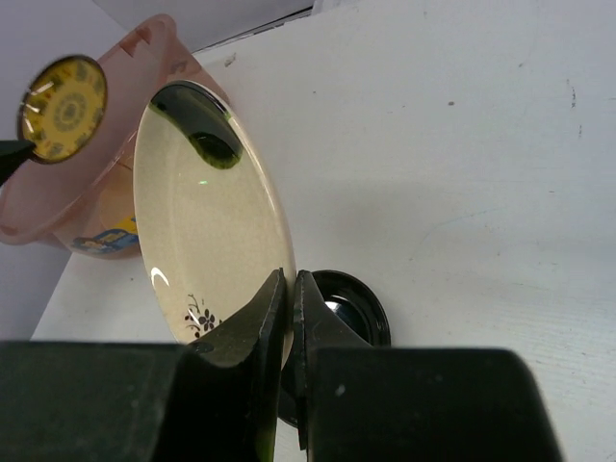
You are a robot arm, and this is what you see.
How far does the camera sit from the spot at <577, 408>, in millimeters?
approx. 255 millimeters

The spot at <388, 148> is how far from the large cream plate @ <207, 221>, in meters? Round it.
approx. 0.29 meters

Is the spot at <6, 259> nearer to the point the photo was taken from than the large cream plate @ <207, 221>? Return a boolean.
false

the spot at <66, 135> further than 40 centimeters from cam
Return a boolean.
true

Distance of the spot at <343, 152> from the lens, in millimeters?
approx. 467 millimeters

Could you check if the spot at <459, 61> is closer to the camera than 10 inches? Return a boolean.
false

